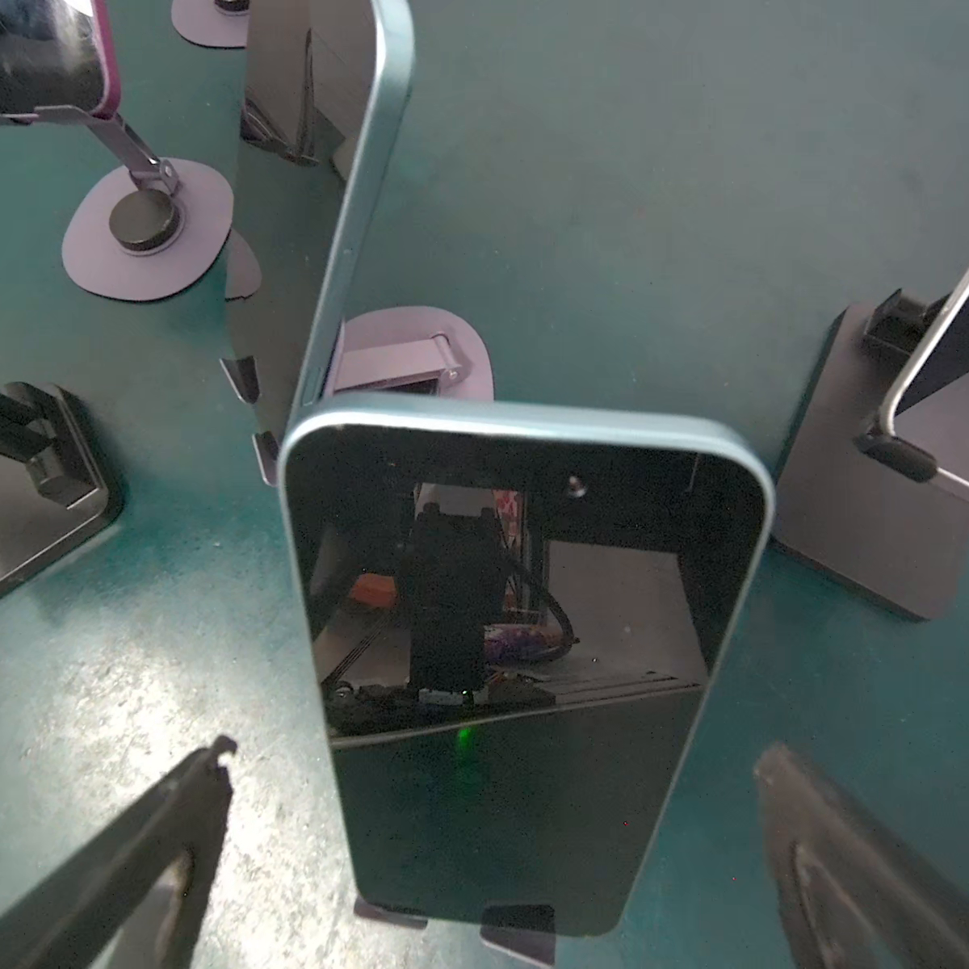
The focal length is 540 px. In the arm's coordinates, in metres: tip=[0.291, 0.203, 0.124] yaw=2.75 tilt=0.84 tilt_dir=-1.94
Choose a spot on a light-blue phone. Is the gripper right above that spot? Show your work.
Light-blue phone: pixel (520, 639)
Going straight down, the gripper lands at: (490, 767)
Gap right in the image ≈ 0.006 m
Gap up in the image ≈ 0.021 m
Image right, in the arm's axes = (cos(yaw), sin(yaw)) = (cos(2.75), sin(2.75)) = (-0.924, 0.382)
Image up, in the arm's axes = (-sin(yaw), cos(yaw)) = (-0.382, -0.924)
Move = gap right · image right + gap up · image up = 0.006 · (-0.924, 0.382) + 0.021 · (-0.382, -0.924) = (-0.014, -0.017) m
New position = tip + move = (0.291, 0.203) + (-0.014, -0.017) = (0.277, 0.186) m
Distance to move = √((-0.014)² + (-0.017)²) = 0.022 m
Lined up (within 0.02 m)? 0.022 ≥ 0.02, so no
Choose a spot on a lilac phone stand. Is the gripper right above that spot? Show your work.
Lilac phone stand: pixel (516, 929)
Going straight down, the gripper lands at: (490, 767)
Gap right in the image ≈ 0.004 m
Gap up in the image ≈ -0.044 m
Image right, in the arm's axes = (cos(yaw), sin(yaw)) = (cos(2.75), sin(2.75)) = (-0.924, 0.382)
Image up, in the arm's axes = (-sin(yaw), cos(yaw)) = (-0.382, -0.924)
Move = gap right · image right + gap up · image up = 0.004 · (-0.924, 0.382) + (-0.044) · (-0.382, -0.924) = (0.013, 0.042) m
New position = tip + move = (0.291, 0.203) + (0.013, 0.042) = (0.304, 0.245) m
Distance to move = √(0.013² + 0.042²) = 0.044 m
Lined up (within 0.02 m)? 0.044 ≥ 0.02, so no
